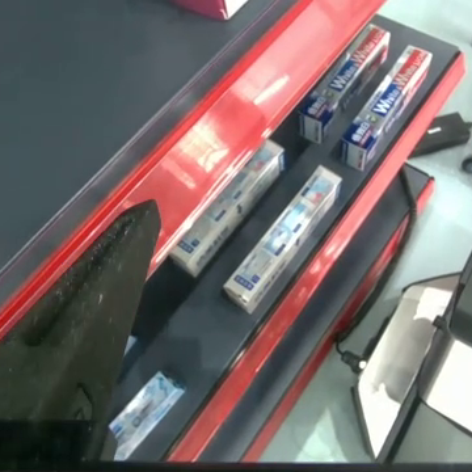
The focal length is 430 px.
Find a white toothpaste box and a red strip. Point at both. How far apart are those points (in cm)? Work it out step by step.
White toothpaste box: at (253, 277), depth ≈ 57.2 cm
Red strip: at (258, 353), depth ≈ 60.3 cm
Gap across the image ≈ 11.0 cm
Depth gap = 60.3 − 57.2 = 3.1 cm
Distance = √(gap across the image² + depth gap²) = √(11.0² + 3.1²) = 11.4 cm
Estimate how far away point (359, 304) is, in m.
1.10
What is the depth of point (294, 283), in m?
0.63
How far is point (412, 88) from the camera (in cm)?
72.3
